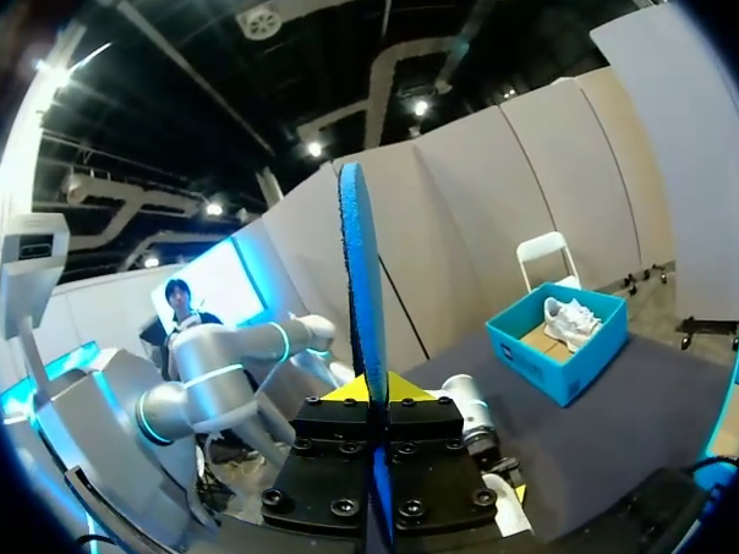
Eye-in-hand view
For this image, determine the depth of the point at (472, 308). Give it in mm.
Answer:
Approximately 1980 mm
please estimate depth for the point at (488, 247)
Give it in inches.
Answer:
Approximately 75.5 in
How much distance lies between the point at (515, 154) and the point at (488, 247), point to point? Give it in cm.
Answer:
Approximately 81.0 cm
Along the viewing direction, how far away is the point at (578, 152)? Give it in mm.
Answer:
Approximately 1281 mm
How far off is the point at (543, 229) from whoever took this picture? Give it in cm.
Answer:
Approximately 172.9 cm
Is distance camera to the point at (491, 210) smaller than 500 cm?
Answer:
Yes
